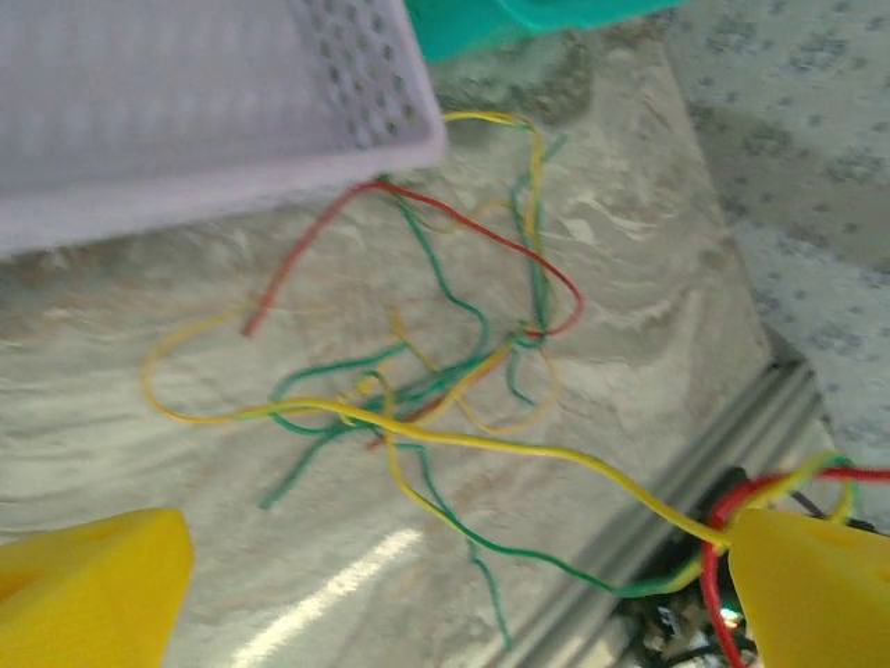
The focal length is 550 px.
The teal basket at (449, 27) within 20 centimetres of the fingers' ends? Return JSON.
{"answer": false}

